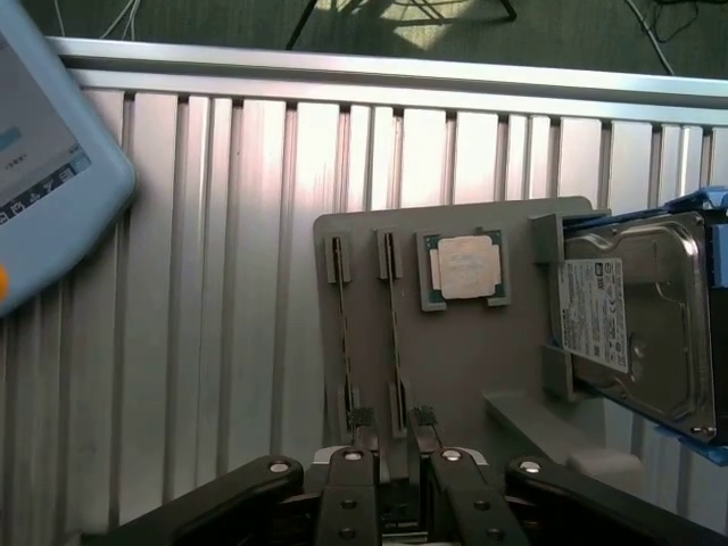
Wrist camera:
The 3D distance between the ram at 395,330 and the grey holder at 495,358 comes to 8.2 cm.
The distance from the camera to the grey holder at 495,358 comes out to 33.0 cm.
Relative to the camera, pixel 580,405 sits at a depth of 33.2 cm.
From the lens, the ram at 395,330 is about 30.7 cm away.
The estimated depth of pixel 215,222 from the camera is 33.1 cm.
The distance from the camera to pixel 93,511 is 33.2 cm.
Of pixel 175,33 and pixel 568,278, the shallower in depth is pixel 568,278.
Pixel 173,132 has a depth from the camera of 33.0 cm.
